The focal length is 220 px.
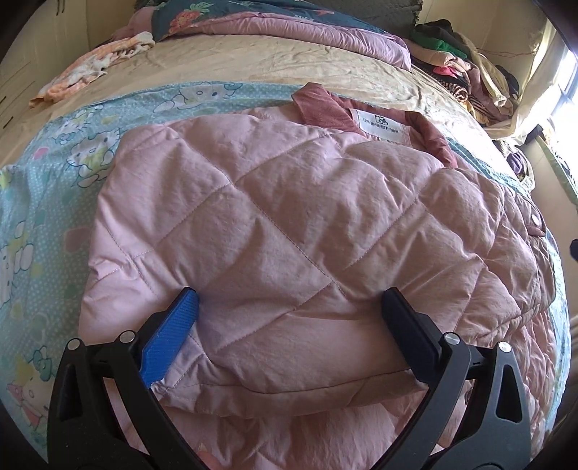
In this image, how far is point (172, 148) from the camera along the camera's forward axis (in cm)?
10.9

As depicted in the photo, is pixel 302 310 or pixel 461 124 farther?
pixel 461 124

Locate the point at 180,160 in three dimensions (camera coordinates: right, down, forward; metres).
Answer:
(-0.058, -0.038, 0.106)

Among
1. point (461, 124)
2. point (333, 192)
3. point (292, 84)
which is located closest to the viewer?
point (333, 192)

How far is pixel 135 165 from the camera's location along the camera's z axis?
0.10 m

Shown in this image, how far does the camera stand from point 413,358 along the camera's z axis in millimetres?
69

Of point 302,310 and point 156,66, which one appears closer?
point 302,310

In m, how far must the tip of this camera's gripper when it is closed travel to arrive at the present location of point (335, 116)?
0.17

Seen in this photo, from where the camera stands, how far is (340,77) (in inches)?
16.29

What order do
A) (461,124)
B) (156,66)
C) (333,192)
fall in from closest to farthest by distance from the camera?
(333,192), (156,66), (461,124)

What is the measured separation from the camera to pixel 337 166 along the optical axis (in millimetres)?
115

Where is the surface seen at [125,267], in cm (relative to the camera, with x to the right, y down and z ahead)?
(-7.6, 1.7, 8.3)

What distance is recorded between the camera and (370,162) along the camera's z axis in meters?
0.12

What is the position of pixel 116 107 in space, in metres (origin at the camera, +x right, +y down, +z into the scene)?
(-0.278, -0.198, 0.236)

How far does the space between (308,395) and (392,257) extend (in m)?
0.08

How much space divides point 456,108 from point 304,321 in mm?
974

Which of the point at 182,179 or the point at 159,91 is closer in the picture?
the point at 182,179

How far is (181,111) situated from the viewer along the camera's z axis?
230mm

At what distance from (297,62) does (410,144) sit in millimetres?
379

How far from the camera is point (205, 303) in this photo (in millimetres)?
95

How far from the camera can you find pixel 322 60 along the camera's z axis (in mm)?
490

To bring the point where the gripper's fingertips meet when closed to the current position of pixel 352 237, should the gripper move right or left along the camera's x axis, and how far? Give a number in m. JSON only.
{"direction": "right", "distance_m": 0.030}

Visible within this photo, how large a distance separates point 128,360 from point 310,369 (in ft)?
0.23

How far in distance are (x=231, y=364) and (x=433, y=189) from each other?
0.482 ft

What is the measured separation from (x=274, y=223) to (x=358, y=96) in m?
0.39

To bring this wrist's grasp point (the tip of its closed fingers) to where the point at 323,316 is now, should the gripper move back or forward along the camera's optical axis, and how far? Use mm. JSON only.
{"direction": "back", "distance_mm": 38}

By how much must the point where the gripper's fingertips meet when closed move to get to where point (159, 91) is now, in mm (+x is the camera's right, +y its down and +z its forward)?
(-206, -257, 130)
